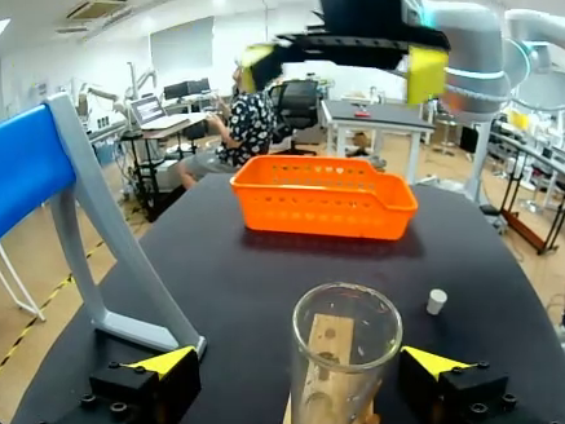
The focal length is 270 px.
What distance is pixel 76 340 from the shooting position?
10.02 inches

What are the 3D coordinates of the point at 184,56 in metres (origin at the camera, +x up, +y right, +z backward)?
(3.361, -2.075, -4.877)

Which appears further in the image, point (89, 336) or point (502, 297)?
point (502, 297)

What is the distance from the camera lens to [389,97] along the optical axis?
14.923 feet

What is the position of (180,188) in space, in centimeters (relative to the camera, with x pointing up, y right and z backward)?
(25.2, -98.7, -253.6)

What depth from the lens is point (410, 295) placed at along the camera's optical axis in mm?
314

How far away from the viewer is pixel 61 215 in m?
0.190

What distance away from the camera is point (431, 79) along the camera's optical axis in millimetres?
115

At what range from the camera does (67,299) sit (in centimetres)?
132.3

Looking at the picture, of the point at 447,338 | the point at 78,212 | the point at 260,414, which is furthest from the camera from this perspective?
the point at 78,212

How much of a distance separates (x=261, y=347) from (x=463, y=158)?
461.8 cm

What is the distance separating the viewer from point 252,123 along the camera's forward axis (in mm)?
1694

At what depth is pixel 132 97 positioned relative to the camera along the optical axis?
2.702 meters

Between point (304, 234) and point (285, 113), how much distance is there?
299.6cm

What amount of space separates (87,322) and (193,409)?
20.9cm

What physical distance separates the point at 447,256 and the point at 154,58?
6.606 metres

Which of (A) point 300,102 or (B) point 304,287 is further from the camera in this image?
(A) point 300,102

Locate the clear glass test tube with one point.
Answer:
(341, 369)
